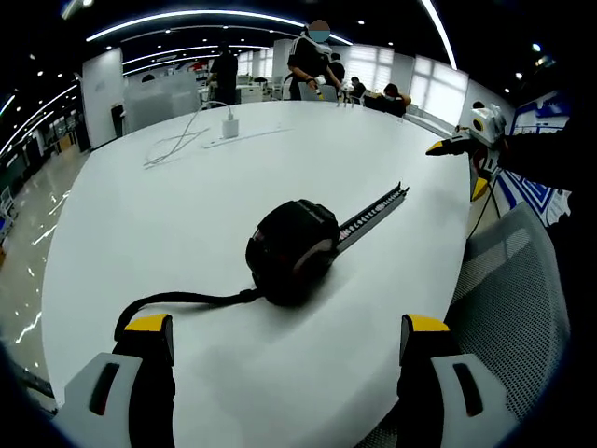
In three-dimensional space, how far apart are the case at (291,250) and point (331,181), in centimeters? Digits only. 25.6
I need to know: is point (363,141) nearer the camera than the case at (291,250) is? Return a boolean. false
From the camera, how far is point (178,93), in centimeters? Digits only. 78.3
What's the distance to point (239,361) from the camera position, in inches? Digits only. 5.4
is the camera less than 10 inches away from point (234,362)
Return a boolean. true
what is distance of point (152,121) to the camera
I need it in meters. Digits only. 0.751
